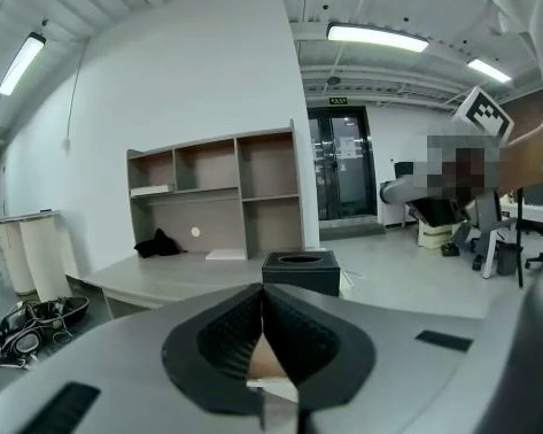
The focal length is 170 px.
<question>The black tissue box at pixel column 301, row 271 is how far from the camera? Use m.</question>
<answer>0.45 meters</answer>
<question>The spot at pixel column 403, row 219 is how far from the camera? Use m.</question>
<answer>3.16 meters</answer>
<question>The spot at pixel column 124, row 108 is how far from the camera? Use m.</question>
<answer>0.82 meters</answer>
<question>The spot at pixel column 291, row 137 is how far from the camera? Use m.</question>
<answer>0.77 meters</answer>
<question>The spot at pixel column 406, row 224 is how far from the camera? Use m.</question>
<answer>3.17 meters</answer>
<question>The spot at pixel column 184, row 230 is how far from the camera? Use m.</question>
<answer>0.92 meters</answer>
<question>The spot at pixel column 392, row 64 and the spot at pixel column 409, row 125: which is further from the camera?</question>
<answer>the spot at pixel column 409, row 125</answer>
